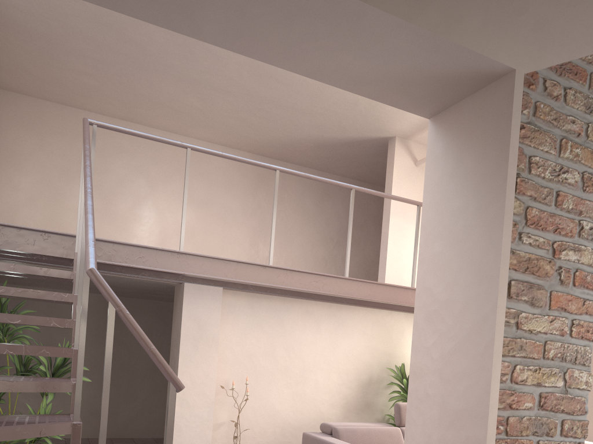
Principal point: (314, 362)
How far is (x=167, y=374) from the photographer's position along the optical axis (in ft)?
8.49

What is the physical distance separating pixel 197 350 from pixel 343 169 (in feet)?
13.7

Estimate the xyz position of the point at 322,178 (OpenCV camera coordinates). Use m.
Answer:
(0.08, -1.87, 5.34)

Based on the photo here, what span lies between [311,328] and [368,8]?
489cm

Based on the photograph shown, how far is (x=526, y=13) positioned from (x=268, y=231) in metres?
6.48

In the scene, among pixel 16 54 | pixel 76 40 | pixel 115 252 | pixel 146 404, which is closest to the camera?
pixel 115 252

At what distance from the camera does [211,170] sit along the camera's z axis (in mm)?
7371

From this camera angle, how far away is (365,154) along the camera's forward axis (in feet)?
24.1

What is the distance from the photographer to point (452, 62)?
1.49 meters

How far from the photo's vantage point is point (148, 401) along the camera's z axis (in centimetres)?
769

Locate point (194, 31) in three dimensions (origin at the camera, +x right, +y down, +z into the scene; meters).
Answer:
(-0.33, -0.90, 1.43)

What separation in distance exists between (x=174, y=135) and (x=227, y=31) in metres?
6.33

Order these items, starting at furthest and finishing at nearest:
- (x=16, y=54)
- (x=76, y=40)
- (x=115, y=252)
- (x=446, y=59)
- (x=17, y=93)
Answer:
1. (x=17, y=93)
2. (x=16, y=54)
3. (x=76, y=40)
4. (x=115, y=252)
5. (x=446, y=59)

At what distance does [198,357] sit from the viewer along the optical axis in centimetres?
538

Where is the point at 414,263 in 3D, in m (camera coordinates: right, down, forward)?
(1.13, -1.11, 5.91)

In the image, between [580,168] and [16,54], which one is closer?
[580,168]

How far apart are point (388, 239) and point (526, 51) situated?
17.2 feet

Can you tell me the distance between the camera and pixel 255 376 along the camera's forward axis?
586cm

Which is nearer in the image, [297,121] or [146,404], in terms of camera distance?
[297,121]

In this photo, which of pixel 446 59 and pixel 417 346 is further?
pixel 417 346

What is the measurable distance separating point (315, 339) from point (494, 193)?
184 inches

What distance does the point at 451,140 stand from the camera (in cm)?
173

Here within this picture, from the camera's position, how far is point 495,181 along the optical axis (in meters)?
1.54
